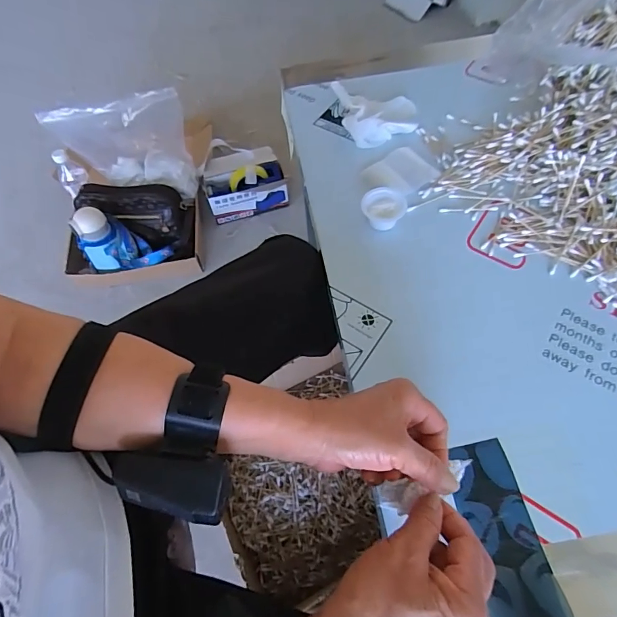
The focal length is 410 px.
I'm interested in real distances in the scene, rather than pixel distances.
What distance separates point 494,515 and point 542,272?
0.888 ft

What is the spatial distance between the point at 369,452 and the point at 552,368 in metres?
0.262

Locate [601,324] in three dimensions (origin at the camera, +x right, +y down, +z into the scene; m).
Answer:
(0.314, 0.017, 0.438)

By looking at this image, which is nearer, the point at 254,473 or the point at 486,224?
the point at 486,224

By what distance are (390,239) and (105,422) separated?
37.4cm

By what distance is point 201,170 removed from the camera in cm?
110.9

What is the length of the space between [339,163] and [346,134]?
59 mm

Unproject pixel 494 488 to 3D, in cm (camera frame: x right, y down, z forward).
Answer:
(16.8, 16.3, 37.0)

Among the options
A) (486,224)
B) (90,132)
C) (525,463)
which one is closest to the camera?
(525,463)

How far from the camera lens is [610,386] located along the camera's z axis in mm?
406

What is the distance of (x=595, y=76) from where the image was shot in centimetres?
52.9

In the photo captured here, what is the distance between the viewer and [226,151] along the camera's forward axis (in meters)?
1.159

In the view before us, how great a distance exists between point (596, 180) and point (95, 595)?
61.2 centimetres

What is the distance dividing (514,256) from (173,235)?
80.8cm

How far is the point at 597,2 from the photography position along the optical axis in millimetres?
521

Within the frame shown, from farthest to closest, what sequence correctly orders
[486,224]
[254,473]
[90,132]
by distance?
[90,132]
[254,473]
[486,224]

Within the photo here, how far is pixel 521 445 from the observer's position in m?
0.386

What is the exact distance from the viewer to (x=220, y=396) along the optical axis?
0.885 feet

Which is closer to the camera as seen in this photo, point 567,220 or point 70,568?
point 70,568

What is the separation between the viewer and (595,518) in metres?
0.354

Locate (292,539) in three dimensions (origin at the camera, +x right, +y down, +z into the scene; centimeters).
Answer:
(-2.7, 39.1, 69.0)

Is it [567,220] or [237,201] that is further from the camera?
[237,201]

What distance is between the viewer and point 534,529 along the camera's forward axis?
35.3 cm
